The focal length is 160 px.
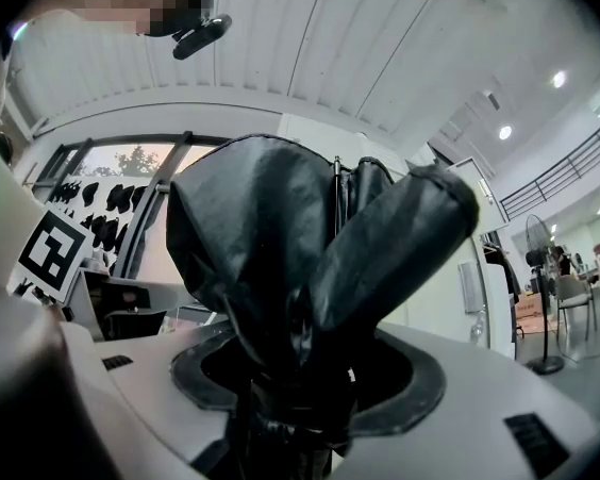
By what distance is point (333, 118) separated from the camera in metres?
1.385

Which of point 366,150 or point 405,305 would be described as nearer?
point 405,305

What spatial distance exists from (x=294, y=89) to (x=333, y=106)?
442 millimetres

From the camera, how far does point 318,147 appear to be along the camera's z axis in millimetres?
523

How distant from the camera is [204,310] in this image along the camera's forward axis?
2.748ft

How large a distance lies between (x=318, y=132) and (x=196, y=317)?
1.154 meters

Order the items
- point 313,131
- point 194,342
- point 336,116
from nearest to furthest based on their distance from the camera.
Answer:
point 194,342 → point 313,131 → point 336,116

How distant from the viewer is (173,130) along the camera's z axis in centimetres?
127.8

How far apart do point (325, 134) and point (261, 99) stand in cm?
125.3

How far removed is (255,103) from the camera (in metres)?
1.230

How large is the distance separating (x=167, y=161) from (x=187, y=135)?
0.404 metres

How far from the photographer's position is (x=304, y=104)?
1.331 metres

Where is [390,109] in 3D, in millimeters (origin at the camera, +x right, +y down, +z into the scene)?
(957, -1398, 1275)

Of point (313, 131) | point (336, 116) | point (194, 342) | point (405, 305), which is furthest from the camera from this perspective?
point (336, 116)

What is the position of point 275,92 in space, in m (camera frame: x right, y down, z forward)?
(-0.264, -1.488, 1.267)

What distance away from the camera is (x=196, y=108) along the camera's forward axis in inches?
44.55

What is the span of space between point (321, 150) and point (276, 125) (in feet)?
3.866

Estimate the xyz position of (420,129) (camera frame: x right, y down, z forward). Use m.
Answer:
(1.234, -1.144, 1.207)

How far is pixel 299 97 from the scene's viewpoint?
4.309 ft

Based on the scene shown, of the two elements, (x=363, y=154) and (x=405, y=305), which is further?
(x=363, y=154)

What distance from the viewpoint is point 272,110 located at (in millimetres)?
1260

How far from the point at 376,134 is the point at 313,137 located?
4.823 ft

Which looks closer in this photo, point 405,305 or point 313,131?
point 405,305
